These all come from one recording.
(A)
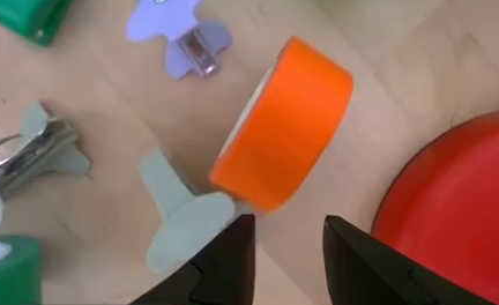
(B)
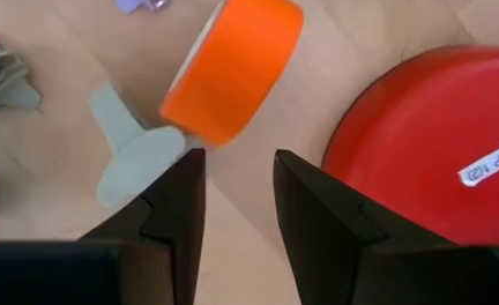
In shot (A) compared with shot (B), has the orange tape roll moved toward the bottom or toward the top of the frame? Toward the bottom.
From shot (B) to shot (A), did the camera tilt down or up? Up.
